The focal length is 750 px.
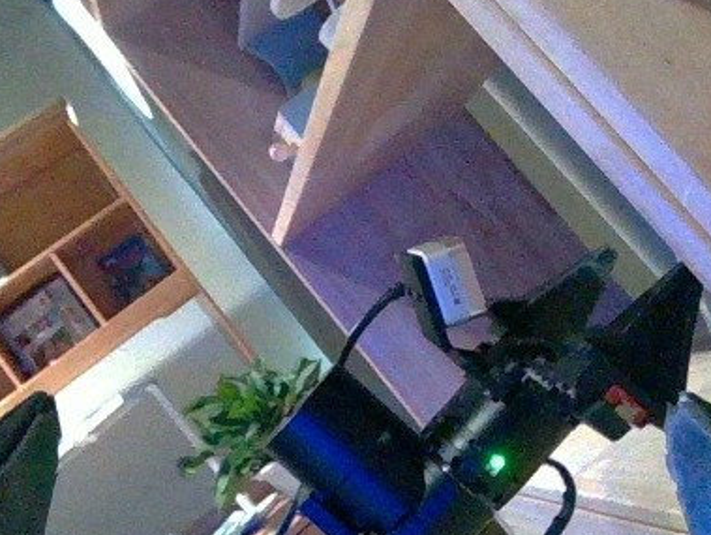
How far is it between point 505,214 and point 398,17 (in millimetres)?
540

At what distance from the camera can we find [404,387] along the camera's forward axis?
0.841 m

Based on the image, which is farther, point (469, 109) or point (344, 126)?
point (469, 109)

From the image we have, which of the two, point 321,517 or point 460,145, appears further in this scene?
point 460,145

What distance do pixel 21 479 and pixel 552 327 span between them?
324 mm

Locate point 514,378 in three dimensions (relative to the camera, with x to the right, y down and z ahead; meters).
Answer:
(0.076, 0.053, 0.366)

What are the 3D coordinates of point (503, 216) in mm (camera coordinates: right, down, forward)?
(178, -62, 924)

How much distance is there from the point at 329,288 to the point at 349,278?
27mm

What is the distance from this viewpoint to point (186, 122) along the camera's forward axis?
0.902 metres

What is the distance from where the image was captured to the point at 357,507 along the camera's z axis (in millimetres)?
366

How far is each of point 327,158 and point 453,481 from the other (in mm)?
321

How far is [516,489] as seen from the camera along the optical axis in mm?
372

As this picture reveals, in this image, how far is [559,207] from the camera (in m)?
0.958

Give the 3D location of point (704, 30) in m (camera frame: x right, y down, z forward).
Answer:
(0.129, -0.088, 0.285)

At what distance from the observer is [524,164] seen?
96.5 centimetres

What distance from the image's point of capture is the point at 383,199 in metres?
0.910

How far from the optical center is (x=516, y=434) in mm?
365

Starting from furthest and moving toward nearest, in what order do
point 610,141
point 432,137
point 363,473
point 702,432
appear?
point 432,137, point 363,473, point 610,141, point 702,432

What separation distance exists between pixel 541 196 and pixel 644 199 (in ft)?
2.174

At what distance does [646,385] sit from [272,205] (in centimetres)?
60.1

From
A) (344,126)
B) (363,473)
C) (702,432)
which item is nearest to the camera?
(702,432)

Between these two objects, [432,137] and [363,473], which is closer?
[363,473]

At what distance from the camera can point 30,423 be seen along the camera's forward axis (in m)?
0.088
